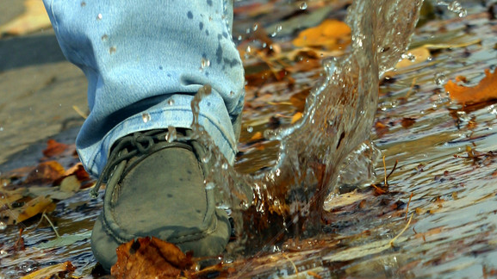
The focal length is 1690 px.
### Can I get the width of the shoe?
0.12 metres

